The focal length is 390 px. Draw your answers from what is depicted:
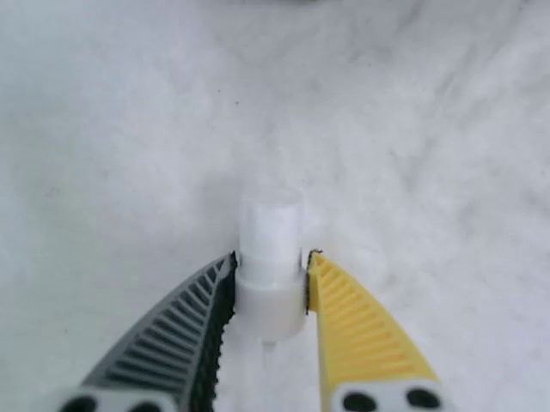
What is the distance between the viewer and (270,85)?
142 mm

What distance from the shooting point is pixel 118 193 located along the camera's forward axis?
0.495 ft

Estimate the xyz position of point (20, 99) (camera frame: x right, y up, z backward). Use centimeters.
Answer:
(-10.1, 4.3, -15.3)

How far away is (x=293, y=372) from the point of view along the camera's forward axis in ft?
0.485

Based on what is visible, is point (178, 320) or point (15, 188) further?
point (15, 188)

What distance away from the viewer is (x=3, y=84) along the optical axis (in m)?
0.154

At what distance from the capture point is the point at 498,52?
0.132 m

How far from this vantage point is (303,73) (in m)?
0.140

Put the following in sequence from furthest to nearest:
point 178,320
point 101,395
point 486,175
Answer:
point 486,175
point 178,320
point 101,395

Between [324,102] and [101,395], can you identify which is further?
[324,102]

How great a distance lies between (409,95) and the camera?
137 mm

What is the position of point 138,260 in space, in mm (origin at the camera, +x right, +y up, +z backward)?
(-53, -21, -152)

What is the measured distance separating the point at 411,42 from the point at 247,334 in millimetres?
113

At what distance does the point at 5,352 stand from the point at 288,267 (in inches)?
5.13

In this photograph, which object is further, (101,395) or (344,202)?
(344,202)

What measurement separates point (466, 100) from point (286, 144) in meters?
0.064

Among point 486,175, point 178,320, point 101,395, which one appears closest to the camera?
point 101,395

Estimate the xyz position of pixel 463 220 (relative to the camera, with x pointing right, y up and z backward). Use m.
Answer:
(0.066, -0.005, -0.137)

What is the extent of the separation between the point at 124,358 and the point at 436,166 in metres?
0.114

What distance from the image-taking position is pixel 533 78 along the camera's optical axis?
0.432 feet

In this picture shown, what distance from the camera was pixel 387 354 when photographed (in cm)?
8.8

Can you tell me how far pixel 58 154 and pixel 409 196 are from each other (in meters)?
0.135

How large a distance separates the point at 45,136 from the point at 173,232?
6.3 centimetres
